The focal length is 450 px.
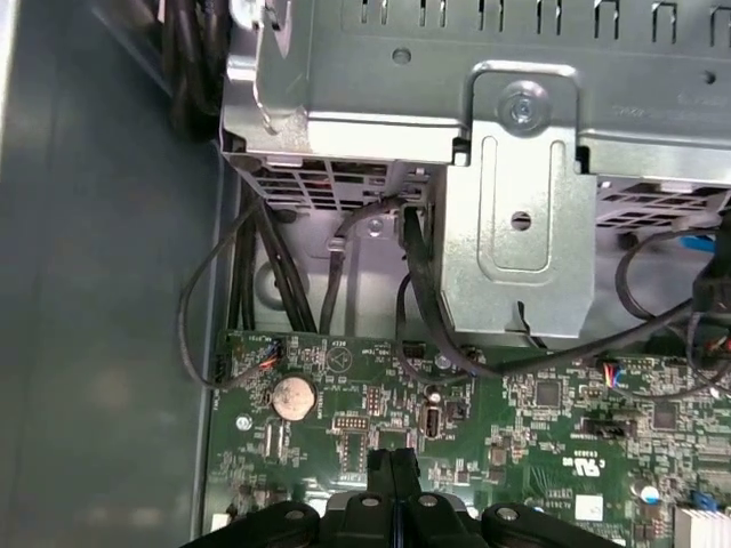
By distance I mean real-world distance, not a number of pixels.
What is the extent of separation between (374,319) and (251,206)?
8.4 cm

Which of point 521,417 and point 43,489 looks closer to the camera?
point 43,489

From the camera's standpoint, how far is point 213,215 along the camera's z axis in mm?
212

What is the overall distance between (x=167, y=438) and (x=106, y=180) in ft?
0.34

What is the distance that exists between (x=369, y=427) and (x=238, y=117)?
151 mm

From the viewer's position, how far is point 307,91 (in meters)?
0.14

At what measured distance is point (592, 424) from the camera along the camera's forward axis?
0.22 m

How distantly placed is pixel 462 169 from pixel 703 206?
0.11m

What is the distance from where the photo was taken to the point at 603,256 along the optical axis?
24.0 cm

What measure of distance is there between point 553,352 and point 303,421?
0.13 m

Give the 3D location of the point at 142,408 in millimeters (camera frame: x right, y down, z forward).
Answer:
(-77, 45, 156)

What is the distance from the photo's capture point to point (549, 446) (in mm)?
220

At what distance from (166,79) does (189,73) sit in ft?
0.06

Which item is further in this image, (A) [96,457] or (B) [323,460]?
(B) [323,460]

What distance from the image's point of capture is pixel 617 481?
0.718 feet

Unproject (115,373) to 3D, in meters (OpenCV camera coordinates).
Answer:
(-0.076, 0.029, 0.138)

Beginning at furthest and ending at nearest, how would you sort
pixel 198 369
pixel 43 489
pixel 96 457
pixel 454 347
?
pixel 198 369 → pixel 454 347 → pixel 96 457 → pixel 43 489

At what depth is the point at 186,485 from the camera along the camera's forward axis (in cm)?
20.3

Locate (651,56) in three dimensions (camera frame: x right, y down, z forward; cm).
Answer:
(9.4, -7.3, 14.6)

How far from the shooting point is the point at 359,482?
218 mm

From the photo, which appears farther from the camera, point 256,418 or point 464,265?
point 256,418

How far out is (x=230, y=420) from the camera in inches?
8.69

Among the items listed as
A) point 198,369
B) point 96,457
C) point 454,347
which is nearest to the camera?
point 96,457
